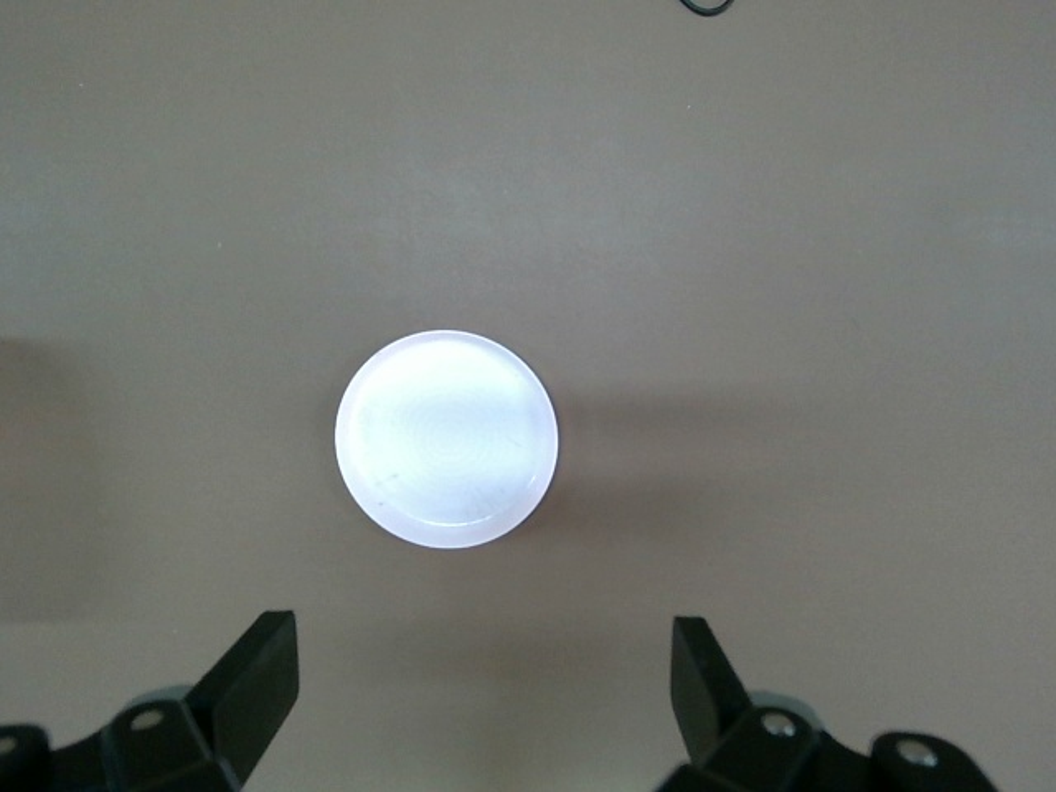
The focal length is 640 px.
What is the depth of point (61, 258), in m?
0.527
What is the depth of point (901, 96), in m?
0.498
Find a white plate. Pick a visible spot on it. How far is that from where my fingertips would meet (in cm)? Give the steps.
Where the fingertips would meet: at (490, 631), depth ≈ 16.4 cm
White plate: at (446, 436), depth ≈ 54.2 cm
Ahead = object depth - fingertip depth = 54.2 - 16.4 = 37.8 cm
Right of the fingertips ≈ -6.2 cm
Down from the fingertips ≈ -2.8 cm
Distance = sqrt(ahead^2 + right^2 + down^2) = sqrt(37.8^2 + (-6.2)^2 + (-2.8)^2) = 38.4 cm
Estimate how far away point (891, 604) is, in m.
0.563
